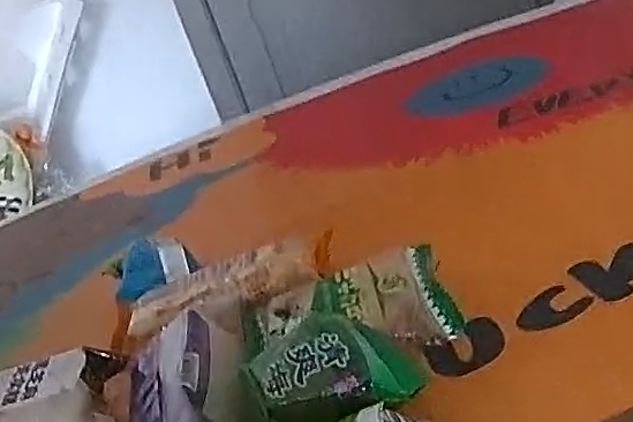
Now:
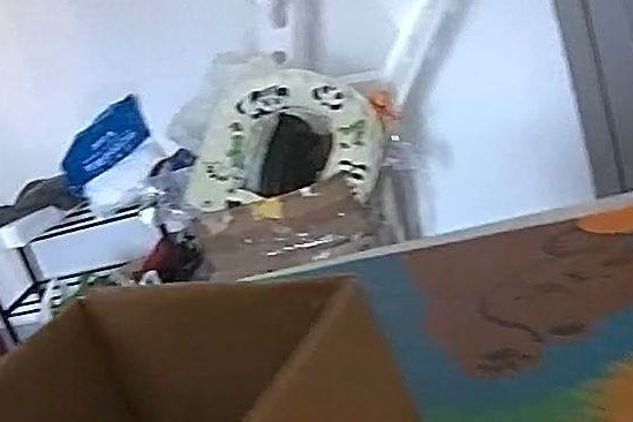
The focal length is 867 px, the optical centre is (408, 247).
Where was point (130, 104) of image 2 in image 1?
out of view
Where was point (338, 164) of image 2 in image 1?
out of view
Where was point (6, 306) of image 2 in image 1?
out of view
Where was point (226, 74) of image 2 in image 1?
out of view
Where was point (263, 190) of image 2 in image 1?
out of view
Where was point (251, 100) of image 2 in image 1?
out of view
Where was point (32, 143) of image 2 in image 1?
out of view
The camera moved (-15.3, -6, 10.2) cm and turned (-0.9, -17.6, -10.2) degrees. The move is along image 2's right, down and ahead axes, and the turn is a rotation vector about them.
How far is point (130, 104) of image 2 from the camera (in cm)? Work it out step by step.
Match in image 1: out of view, so can't triangulate
Depth ≈ 209.7 cm
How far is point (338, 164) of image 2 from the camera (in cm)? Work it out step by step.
Match in image 1: out of view, so can't triangulate
Depth ≈ 178.5 cm
